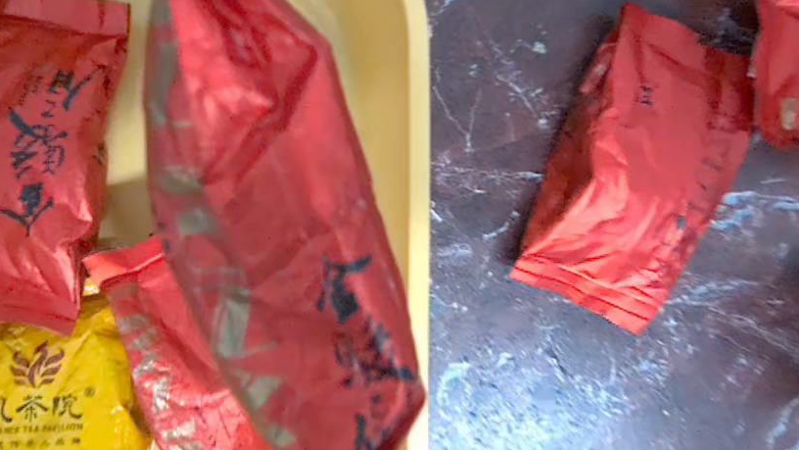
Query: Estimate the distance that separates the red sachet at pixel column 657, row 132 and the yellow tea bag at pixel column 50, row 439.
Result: 214 mm.
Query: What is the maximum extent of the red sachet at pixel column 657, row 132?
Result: 99 mm.
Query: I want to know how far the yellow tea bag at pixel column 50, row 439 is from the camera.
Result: 196 mm.
